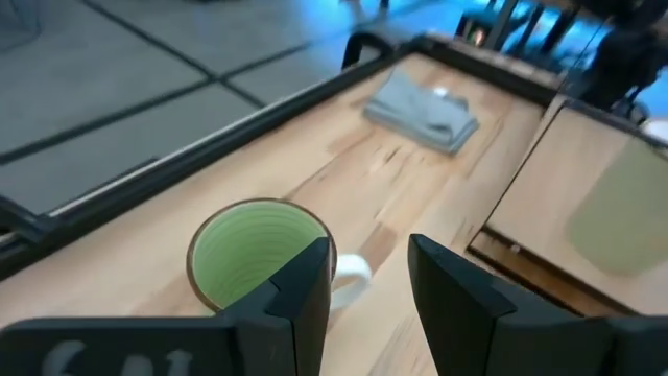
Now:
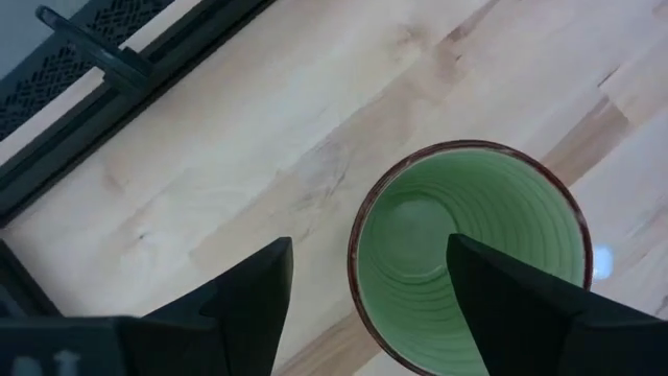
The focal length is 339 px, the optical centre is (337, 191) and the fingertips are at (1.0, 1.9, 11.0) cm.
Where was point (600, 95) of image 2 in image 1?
[377, 222]
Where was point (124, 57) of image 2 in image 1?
[45, 220]
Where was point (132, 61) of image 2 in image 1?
[50, 222]
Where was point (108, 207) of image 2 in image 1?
out of view
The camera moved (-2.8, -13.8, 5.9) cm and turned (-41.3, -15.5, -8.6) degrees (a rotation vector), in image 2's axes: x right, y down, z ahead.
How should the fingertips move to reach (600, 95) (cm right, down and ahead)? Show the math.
Same point in image 1: (377, 222)
Lens distortion: small
With the camera's turn undone = (377, 222) rotated by (41.3, 15.5, 8.6) degrees = (518, -49)
Disparity in y = -49 − 95 = -144 px
Pixels from centre = -49 − 191 = -240 px
Depth = (focal length × move down − pixels from centre × move ahead) ÷ disparity = (339 × (-13.8) − (-240) × 5.9) ÷ (-144) = (-4678.2 − (-1416)) ÷ (-144) = -3262.2 ÷ (-144) = 22.7 cm
Right of the camera ≈ 17.9 cm
Down from the camera ≈ -6.5 cm
Offset = (right, down, depth) − fingertips = (17.9, -6.5, 22.7) − (1.0, 1.9, 11.0) = (16.9, -8.4, 11.7) cm
If I closed now, would that point be between the fingertips? no
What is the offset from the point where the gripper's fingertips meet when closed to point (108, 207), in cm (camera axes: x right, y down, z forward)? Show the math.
Same point in image 1: out of view, so can't triangulate
Depth ≈ 22.8 cm
Right of the camera ≈ -15.6 cm
Down from the camera ≈ 1.1 cm
Offset = (right, down, depth) − fingertips = (-15.6, 1.1, 22.8) − (1.0, 1.9, 11.0) = (-16.6, -0.8, 11.8) cm
If I closed now, would that point be between the fingertips? no
